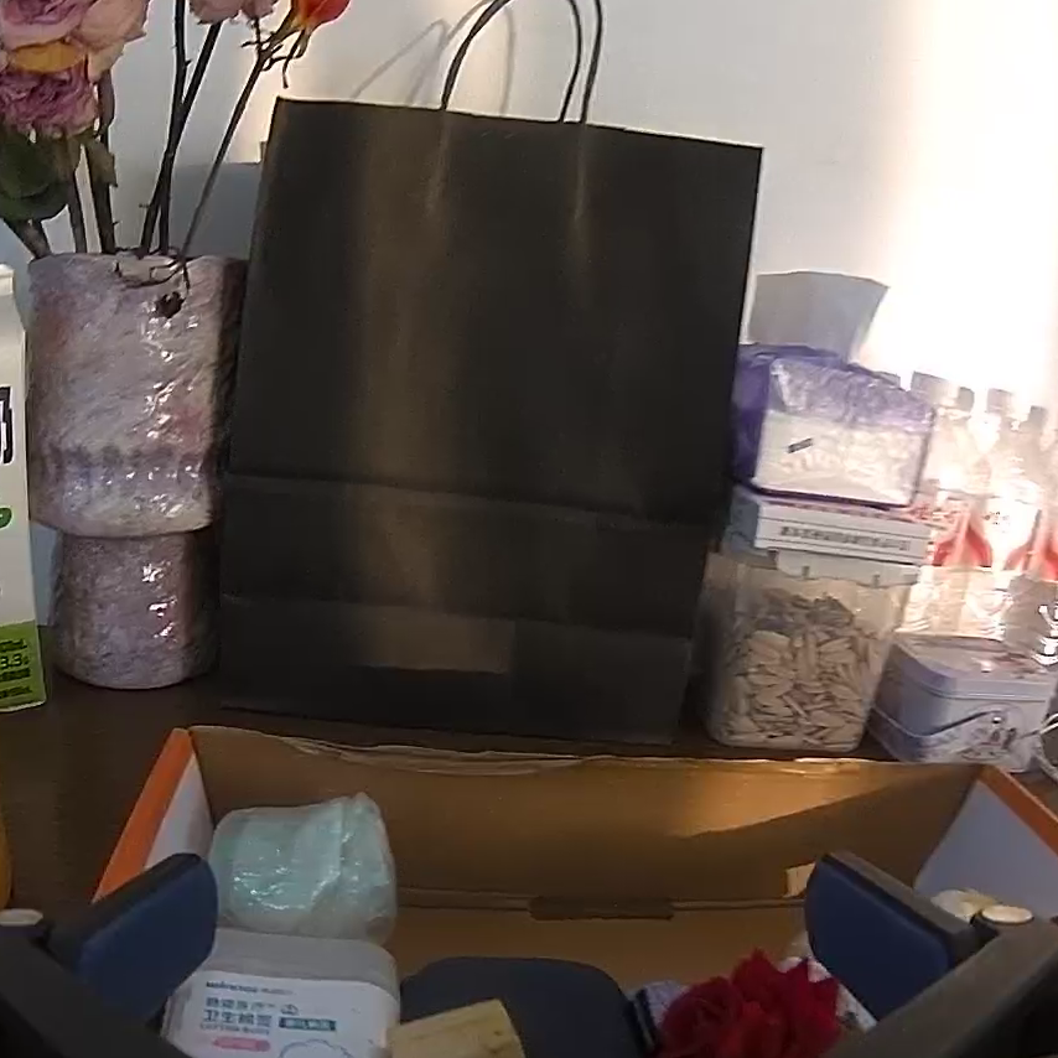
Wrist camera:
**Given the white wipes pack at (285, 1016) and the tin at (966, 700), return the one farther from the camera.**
the tin

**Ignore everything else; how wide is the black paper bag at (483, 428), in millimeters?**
roughly 253 mm

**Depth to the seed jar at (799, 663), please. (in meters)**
roughly 0.494 m

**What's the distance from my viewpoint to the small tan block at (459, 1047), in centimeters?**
roughly 21.6 cm

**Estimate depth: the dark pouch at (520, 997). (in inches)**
roughly 9.7 in

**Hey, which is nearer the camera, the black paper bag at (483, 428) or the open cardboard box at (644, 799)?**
the open cardboard box

